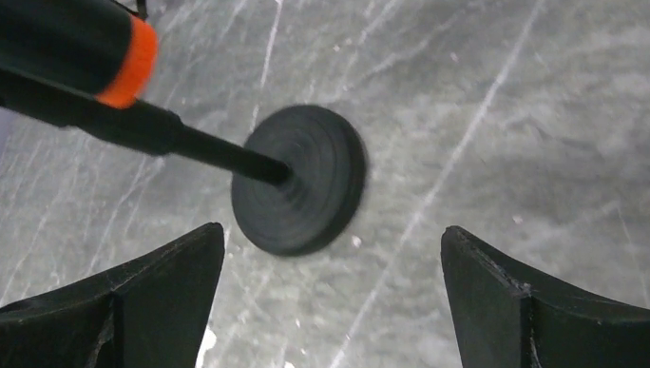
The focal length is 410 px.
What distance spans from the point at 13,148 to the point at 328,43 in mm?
541

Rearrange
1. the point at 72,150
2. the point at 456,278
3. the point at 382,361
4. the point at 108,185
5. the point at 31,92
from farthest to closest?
the point at 72,150, the point at 108,185, the point at 382,361, the point at 31,92, the point at 456,278

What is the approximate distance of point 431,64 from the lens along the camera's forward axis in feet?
0.85

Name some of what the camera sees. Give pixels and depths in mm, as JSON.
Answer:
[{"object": "microphone", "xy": [33, 28], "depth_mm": 123}]

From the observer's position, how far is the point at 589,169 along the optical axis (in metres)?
0.20

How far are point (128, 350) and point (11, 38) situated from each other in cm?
9.6

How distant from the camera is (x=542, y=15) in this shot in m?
0.23

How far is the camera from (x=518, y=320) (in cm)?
8.1

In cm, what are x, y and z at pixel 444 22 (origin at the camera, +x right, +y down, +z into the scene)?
(7.8, -10.4, 26.2)

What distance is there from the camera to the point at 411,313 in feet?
0.77

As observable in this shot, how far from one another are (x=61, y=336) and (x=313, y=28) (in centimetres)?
29.9

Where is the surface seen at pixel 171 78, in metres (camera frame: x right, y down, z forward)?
(-0.154, -0.106, 0.424)

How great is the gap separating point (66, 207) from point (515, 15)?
1.630 ft

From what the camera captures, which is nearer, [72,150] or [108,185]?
[108,185]

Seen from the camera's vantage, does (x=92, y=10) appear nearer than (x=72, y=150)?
Yes

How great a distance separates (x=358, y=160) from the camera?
0.27 metres

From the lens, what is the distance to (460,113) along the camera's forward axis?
0.795 ft

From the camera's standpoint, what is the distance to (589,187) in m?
0.20
